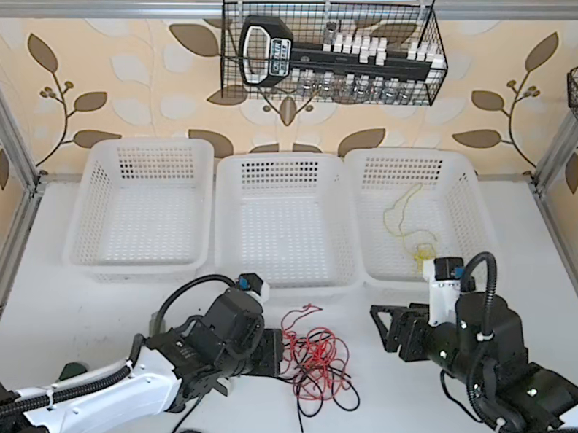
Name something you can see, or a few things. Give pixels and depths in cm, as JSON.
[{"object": "back black wire basket", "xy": [327, 41], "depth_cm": 83.1}, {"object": "black socket tool set", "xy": [357, 65], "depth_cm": 83.7}]
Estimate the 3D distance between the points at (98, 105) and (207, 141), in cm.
23.5
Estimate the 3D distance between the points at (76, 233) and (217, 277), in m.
0.346
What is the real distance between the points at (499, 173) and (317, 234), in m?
0.471
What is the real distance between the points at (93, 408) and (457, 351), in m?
0.416
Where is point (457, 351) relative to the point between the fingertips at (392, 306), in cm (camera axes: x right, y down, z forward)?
3.3, 3.1, -17.0
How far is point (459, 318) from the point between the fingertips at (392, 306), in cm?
20.3
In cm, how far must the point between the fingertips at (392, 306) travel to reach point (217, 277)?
26.7
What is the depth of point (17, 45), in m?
1.012
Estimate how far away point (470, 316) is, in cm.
60.7
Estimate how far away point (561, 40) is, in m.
1.001
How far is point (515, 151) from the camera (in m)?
1.205
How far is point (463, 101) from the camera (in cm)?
110.0
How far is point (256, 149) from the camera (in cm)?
119.5
